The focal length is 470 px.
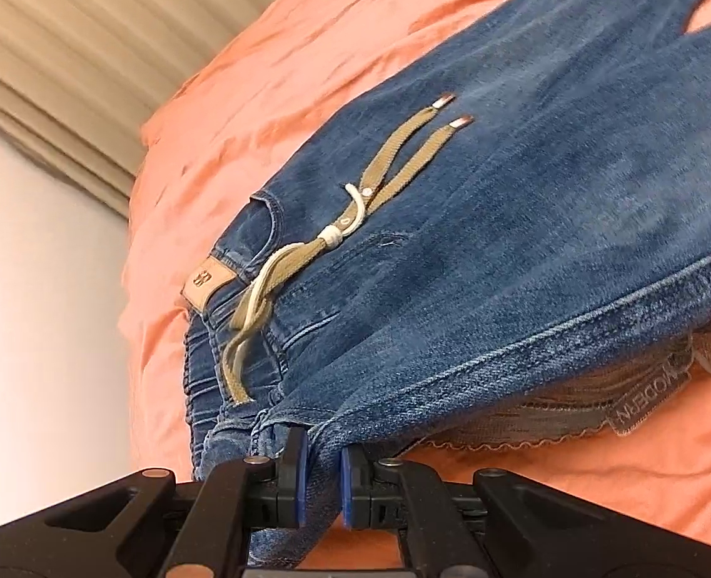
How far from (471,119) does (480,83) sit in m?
0.063

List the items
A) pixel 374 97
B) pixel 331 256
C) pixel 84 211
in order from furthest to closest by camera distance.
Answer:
pixel 84 211, pixel 374 97, pixel 331 256

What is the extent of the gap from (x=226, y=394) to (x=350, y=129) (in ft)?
0.972

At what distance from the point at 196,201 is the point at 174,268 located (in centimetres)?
11.3

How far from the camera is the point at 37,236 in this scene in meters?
1.185

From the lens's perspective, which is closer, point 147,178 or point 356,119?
point 356,119

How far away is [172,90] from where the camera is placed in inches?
61.46

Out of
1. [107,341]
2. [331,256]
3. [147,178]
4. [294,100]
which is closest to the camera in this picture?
[331,256]

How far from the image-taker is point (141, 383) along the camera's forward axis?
460mm

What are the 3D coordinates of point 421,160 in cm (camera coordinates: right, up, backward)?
(5.7, 11.2, -39.4)

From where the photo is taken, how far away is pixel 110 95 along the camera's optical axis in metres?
1.462

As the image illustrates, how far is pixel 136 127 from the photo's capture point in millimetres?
1569

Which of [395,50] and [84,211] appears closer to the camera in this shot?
[395,50]

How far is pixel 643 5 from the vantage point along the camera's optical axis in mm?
351

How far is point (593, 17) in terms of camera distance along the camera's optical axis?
14.91 inches

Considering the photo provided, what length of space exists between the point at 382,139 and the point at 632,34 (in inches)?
10.98

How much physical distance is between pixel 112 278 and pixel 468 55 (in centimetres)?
132.4

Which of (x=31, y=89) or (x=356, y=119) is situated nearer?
(x=356, y=119)

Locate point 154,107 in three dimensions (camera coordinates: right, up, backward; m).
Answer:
(-0.742, 0.701, -1.561)

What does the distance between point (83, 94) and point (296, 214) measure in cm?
149.6

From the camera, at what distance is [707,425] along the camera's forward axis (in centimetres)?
14.2

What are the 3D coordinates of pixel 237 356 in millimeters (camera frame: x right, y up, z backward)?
(-94, -53, -361)

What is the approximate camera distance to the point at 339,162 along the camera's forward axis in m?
0.464
